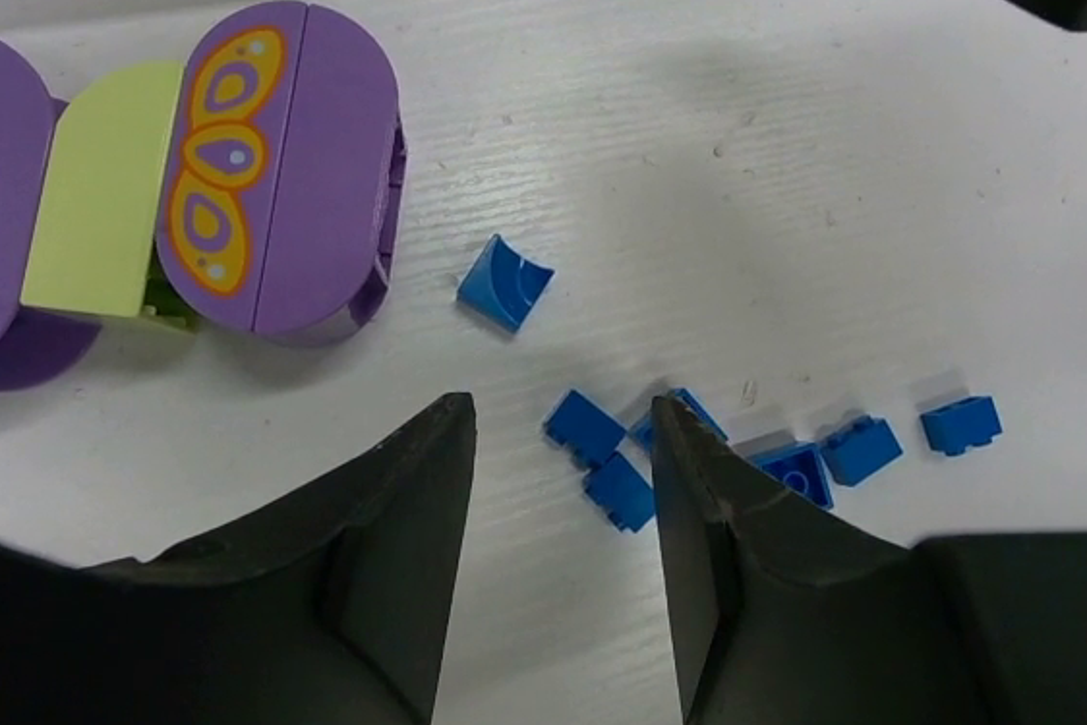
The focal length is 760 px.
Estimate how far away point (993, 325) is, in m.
0.197
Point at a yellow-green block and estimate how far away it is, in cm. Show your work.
Position in the image: (91, 242)
Edges: (82, 312), (120, 69)
Size in the image = √((120 − 82)² + (312 − 69)²) = 246 px
Real size ≈ 4.4 cm
Distance = focal length × real size ÷ size in the image = 760 × 4.4 ÷ 246 = 13.6 cm
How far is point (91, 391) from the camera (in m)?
0.155
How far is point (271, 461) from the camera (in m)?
0.160
